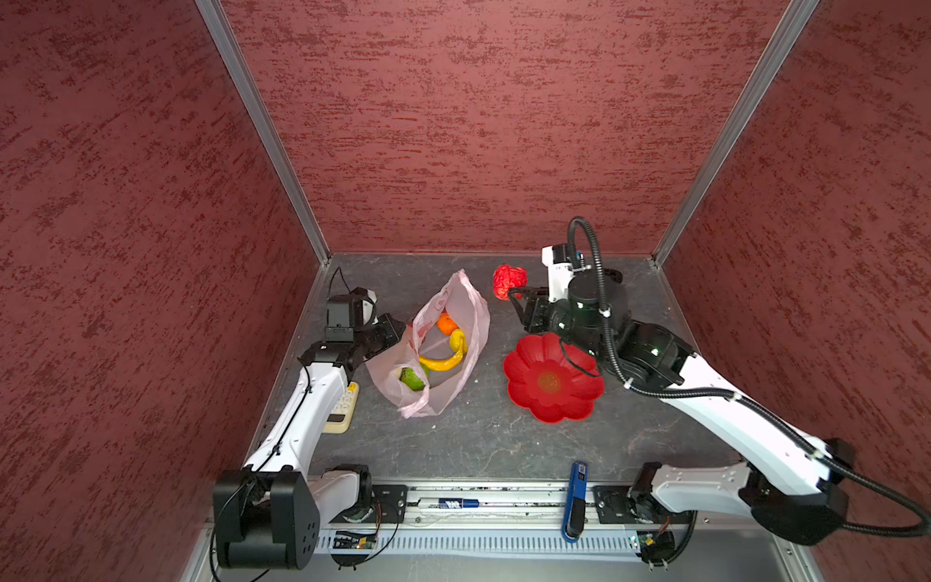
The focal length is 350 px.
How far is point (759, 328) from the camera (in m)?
0.840
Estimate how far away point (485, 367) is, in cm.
96.7
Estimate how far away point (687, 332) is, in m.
1.112
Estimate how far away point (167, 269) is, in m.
0.637
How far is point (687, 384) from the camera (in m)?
0.426
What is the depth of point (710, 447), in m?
0.844
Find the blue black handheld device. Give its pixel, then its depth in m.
(577, 491), 0.755 m
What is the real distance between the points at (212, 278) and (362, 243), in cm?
53.9
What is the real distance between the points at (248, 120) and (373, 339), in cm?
64.8
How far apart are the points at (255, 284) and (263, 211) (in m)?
0.198
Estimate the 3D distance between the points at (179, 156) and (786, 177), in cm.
124.5
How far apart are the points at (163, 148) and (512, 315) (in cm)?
87.4
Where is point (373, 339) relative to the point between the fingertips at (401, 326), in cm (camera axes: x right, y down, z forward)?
-2.8, 1.2, -13.9
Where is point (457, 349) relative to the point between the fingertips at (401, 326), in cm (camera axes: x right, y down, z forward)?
13.0, 7.3, 9.1
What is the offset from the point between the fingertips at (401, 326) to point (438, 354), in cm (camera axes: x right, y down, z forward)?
7.3, 9.3, 13.1
